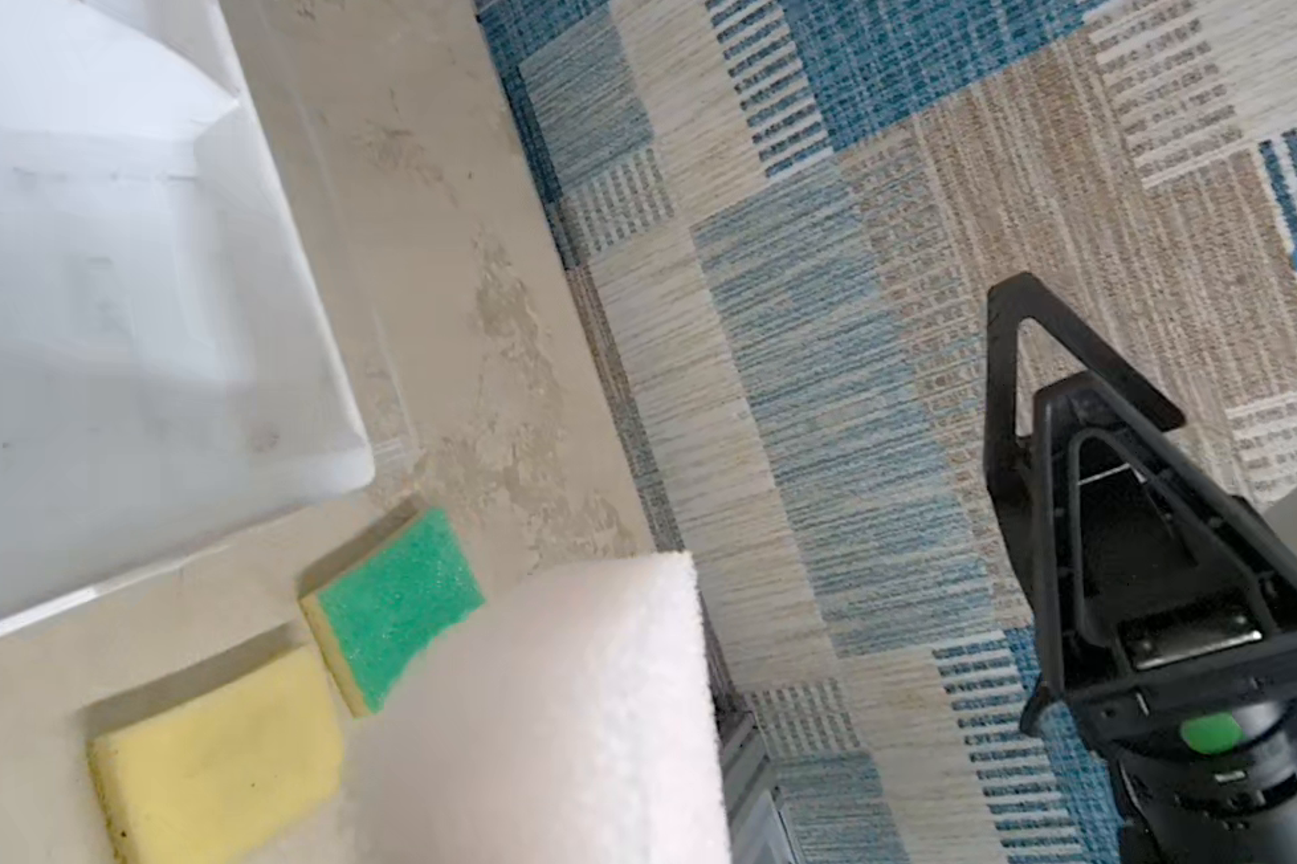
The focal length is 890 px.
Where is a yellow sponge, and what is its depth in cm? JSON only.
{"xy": [229, 765], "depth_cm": 40.0}
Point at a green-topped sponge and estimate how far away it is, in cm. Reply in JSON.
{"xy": [406, 594], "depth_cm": 51.7}
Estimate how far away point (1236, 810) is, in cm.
26.6
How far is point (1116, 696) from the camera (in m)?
0.24
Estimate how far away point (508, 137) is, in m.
0.81
